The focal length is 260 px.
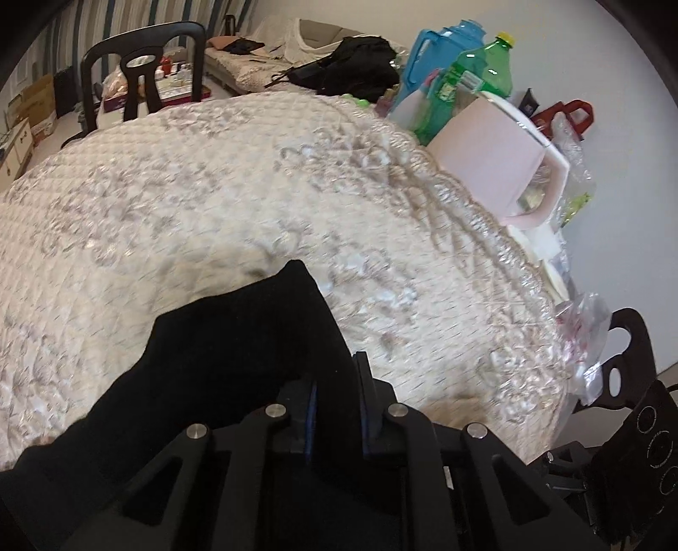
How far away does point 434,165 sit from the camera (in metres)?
0.27

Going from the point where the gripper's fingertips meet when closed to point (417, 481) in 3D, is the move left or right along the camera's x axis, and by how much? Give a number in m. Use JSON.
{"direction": "right", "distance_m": 0.019}

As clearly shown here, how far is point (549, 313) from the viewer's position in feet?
0.88

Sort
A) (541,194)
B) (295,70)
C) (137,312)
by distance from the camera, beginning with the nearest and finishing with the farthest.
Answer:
(137,312), (541,194), (295,70)

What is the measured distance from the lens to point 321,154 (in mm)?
325

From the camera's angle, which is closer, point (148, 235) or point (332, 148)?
point (148, 235)

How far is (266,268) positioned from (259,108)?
32.5 cm

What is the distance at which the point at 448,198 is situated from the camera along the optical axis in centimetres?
26.8

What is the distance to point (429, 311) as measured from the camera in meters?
0.25

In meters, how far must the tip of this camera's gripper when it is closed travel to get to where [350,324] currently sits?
0.09

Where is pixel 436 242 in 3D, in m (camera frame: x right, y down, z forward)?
(0.127, -0.062, 0.303)

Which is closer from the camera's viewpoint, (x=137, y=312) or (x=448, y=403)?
(x=137, y=312)

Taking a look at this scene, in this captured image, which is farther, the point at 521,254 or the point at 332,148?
the point at 332,148

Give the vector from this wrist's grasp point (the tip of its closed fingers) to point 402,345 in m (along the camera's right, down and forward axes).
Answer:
(0.061, 0.013, 0.094)

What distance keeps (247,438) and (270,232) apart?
8.12 inches

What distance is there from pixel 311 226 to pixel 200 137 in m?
0.23

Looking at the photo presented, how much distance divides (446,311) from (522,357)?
0.433ft

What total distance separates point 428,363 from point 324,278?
4.87 inches

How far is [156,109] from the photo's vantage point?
48.9 centimetres

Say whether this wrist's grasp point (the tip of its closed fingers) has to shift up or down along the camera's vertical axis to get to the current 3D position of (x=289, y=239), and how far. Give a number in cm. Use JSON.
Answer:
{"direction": "up", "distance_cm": 8.5}

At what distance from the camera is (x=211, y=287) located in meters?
0.20

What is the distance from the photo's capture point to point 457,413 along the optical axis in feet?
0.68

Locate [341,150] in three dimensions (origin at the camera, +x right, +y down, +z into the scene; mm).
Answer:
(10, -201, 333)

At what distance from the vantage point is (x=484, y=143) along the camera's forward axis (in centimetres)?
22.3

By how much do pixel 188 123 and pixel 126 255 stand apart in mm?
260

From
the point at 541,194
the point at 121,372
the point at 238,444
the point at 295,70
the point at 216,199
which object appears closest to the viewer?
the point at 238,444

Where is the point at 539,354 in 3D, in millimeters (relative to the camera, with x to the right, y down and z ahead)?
(274, 84, 263)
